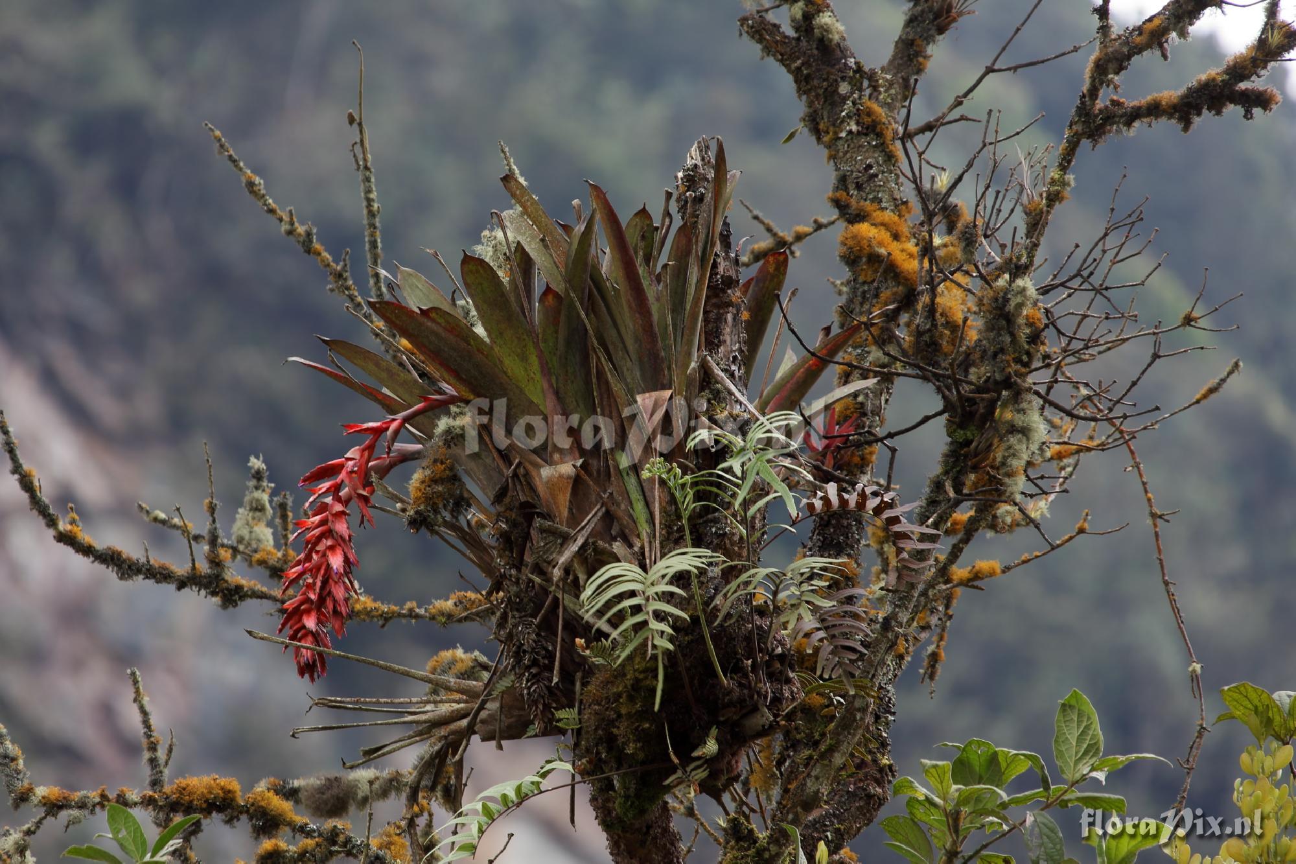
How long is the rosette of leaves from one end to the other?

Best guess, 0.83 metres.

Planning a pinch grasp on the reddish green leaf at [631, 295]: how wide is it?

About 0.05 metres across.

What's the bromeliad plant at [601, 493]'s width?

I'd estimate 0.89 metres.

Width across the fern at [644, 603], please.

The fern at [644, 603]: about 0.16 metres.

